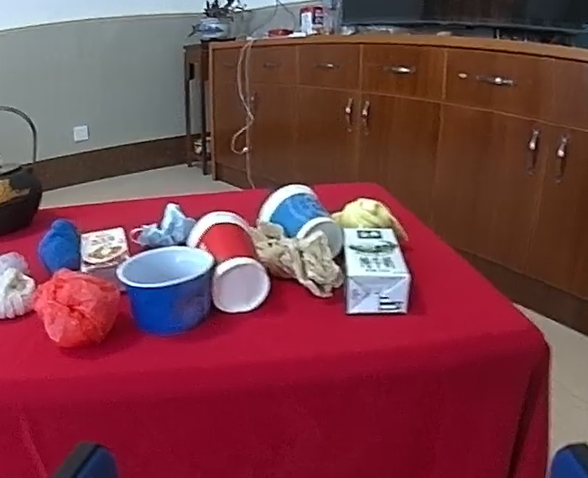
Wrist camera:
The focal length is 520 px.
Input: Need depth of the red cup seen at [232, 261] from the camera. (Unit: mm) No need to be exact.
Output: It's about 435 millimeters away.
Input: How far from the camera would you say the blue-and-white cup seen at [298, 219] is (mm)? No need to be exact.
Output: About 551 millimeters from the camera.
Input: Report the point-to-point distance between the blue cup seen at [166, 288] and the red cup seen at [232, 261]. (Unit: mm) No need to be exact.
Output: Estimated: 65 millimeters.
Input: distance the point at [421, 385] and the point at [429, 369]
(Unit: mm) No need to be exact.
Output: Somewhere around 15 millimeters.
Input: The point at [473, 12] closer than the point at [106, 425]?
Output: no
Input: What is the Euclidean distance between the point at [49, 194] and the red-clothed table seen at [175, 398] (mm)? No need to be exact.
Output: approx 2681 millimeters
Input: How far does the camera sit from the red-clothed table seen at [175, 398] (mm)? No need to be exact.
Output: It's 368 millimeters away.
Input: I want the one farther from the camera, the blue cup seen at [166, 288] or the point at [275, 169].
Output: The point at [275, 169] is further away.
